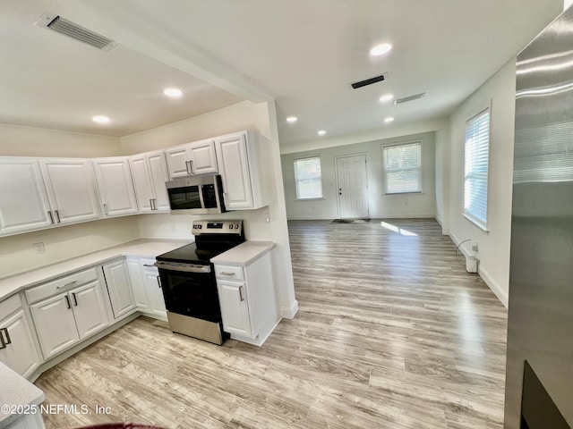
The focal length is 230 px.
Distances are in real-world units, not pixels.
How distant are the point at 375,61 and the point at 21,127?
3.79 m

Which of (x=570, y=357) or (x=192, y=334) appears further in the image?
(x=192, y=334)

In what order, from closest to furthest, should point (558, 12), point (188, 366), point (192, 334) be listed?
point (558, 12), point (188, 366), point (192, 334)

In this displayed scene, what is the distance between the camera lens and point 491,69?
2447 millimetres

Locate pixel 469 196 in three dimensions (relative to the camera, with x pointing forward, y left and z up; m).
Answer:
(3.71, -2.97, 0.30)

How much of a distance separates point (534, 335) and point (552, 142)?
583mm

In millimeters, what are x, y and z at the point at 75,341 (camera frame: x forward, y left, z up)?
(2395, 2209, -1337)

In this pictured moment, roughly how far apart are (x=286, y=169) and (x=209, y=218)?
5797mm

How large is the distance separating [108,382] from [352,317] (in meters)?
2.44

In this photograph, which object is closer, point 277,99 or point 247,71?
point 247,71

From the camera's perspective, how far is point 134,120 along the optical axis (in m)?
2.77

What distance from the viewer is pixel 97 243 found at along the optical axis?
315 centimetres

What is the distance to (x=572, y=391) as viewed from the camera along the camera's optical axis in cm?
56

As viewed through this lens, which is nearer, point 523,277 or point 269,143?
point 523,277

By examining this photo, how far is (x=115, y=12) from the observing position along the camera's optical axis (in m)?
1.13

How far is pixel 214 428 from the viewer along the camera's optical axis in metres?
1.57

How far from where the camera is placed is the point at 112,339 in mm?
2646

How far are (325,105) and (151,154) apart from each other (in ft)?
7.61

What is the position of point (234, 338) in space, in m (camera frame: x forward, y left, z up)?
(2.46, 0.56, -1.33)

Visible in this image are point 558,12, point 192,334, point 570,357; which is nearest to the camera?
point 570,357

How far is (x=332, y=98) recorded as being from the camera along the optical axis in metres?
2.87

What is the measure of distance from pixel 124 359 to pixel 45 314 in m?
0.86

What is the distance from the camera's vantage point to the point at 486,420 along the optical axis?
1.46 metres
